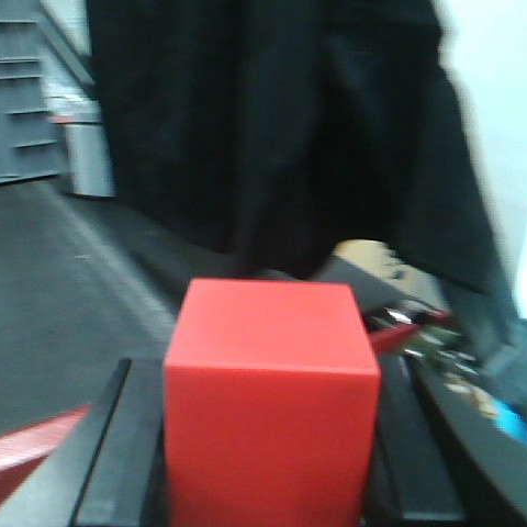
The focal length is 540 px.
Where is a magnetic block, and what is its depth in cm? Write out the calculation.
Pixel: (272, 378)
Edge pixels: (165, 403), (376, 403)
Apparent span = 376 - 165 = 211 px
Actual span ≈ 3.0 cm
Depth = focal length × actual span / apparent span = 540 × 3.0 / 211 = 7.7 cm
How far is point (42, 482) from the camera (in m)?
0.073
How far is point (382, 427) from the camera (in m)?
0.082
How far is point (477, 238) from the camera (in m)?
0.547
